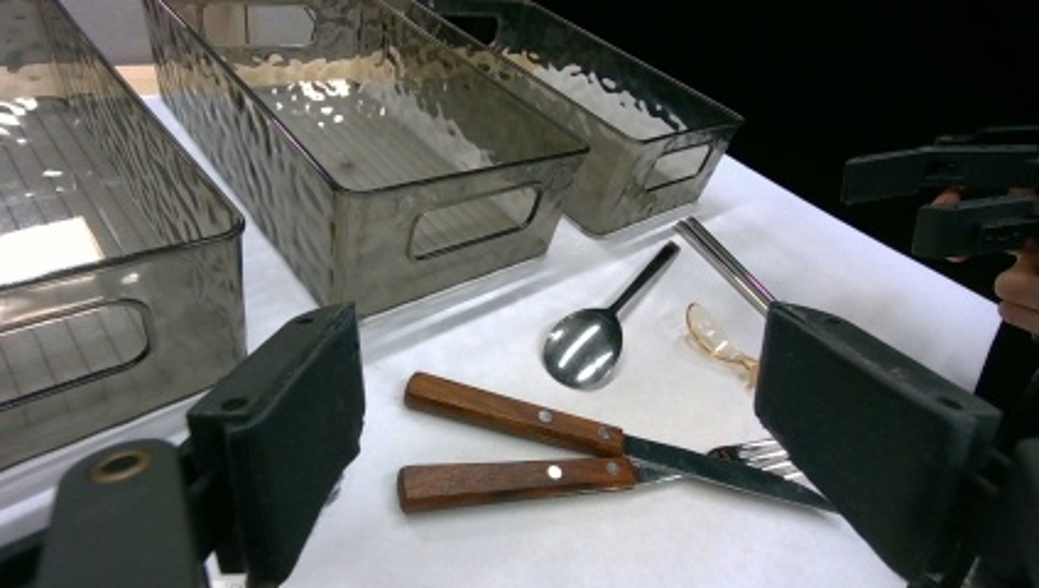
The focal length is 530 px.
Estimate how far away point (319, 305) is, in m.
0.26
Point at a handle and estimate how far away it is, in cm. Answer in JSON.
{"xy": [437, 486], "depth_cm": 19.9}
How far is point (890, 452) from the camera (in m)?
0.07
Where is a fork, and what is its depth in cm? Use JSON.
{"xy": [763, 454], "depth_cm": 26.3}
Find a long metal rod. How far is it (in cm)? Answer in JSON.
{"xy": [689, 229], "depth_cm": 41.0}
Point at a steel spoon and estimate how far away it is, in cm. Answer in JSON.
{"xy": [586, 336], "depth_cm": 28.1}
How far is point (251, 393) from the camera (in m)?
0.06
